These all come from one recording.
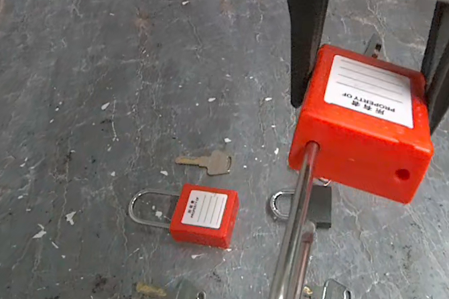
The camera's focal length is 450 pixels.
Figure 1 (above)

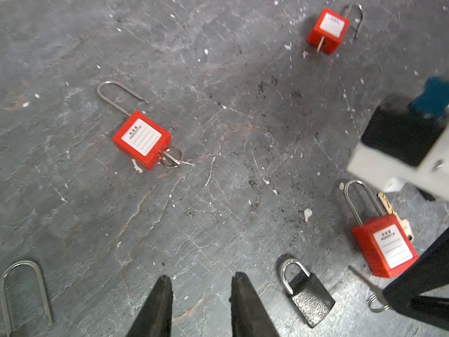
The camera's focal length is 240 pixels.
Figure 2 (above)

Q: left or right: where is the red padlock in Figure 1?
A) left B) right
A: B) right
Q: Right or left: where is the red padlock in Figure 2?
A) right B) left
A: B) left
